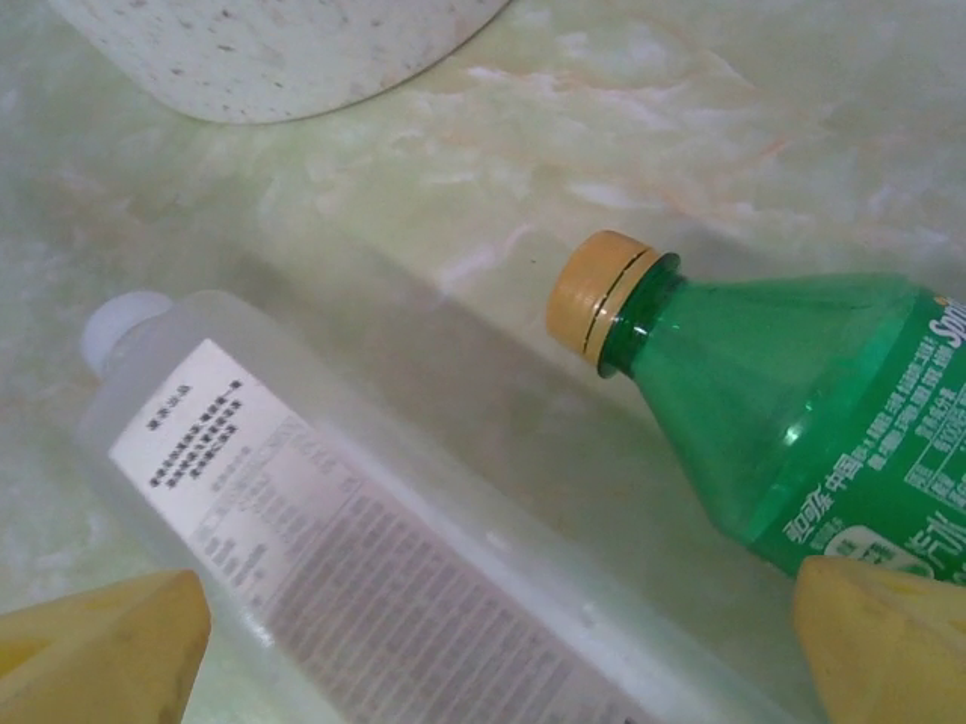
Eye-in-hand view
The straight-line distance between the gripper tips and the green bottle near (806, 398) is 6 cm.
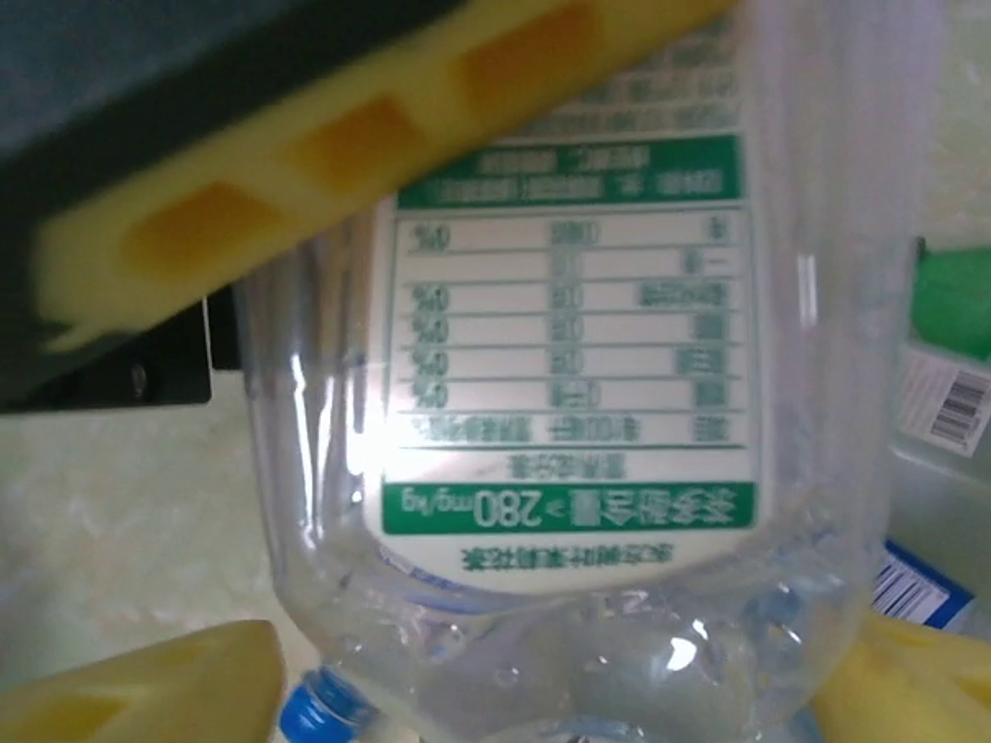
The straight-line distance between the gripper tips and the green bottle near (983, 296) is 22 cm.
